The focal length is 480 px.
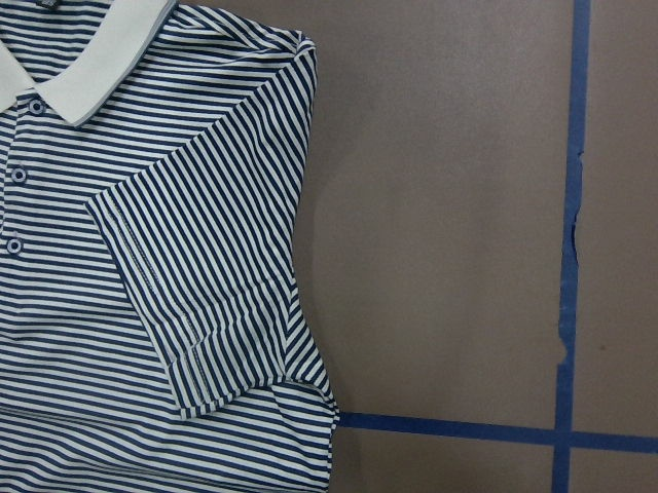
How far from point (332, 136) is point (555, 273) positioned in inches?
6.55

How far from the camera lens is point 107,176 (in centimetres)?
32.8

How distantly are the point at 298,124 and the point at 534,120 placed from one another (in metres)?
0.15

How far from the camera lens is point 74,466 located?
0.32 metres

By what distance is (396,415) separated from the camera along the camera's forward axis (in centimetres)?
30.2

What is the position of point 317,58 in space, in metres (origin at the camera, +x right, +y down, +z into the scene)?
(-0.009, -0.125, 0.319)

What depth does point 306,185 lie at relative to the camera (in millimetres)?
317

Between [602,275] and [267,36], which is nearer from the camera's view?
[602,275]

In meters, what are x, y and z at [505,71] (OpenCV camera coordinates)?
(0.111, -0.111, 0.303)

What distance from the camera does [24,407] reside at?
1.062 ft

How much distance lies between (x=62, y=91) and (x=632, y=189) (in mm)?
380

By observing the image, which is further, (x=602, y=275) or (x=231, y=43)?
(x=231, y=43)

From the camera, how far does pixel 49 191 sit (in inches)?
12.91

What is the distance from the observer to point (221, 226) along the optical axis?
1.035ft

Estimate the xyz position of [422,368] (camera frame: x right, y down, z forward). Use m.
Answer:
(0.058, 0.078, 0.301)

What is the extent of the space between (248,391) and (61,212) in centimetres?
17.9

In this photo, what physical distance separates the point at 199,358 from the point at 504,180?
8.81 inches

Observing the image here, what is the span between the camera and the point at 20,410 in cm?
32.4

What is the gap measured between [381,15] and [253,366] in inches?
9.61

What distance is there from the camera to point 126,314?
31.9cm

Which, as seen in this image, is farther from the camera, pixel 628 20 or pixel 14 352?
pixel 14 352
